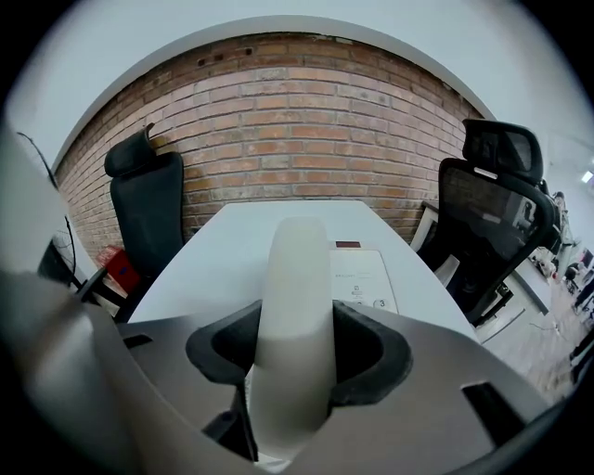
Does the camera see the point at [280, 260] from a shorter distance than the brick wall seen at [298, 121]? Return a boolean.
true

Length of the straight line joining the point at [206, 218] and the brick wall seen at [298, 121]?
around 61 cm

Who is nearer to the camera, the point at [258, 169] or the point at [337, 293]?
the point at [337, 293]

Please verify whether the lens is less than 35 cm from the point at [357, 299]. Return a boolean.
true

the camera and the point at [406, 158] less than 30 cm apart? Return a boolean.
false

is the point at [206, 218] behind the point at [288, 127] depth-wise
Return a boolean.
true

So how far is the point at [357, 299] from the point at [280, 260]?
around 11 cm

